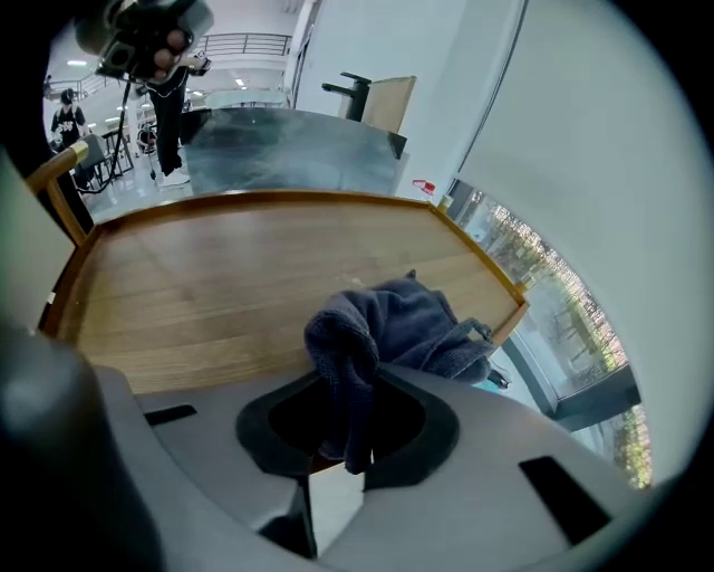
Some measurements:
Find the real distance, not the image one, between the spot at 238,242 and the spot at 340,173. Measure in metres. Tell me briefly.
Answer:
Measured point to point, the spot at 238,242 and the spot at 340,173 are 0.324 m apart.
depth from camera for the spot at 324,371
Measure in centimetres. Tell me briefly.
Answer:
The spot at 324,371 lies at roughly 8.1 cm from the camera.
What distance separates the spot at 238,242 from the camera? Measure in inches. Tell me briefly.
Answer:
The distance between the lens and the spot at 238,242 is 6.3 in.
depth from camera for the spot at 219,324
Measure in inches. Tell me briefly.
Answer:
From the lens, the spot at 219,324 is about 4.2 in away.
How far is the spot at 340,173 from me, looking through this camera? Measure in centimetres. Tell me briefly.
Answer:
Along the camera's viewing axis, the spot at 340,173 is 37.5 cm out.
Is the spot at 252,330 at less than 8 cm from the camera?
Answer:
No
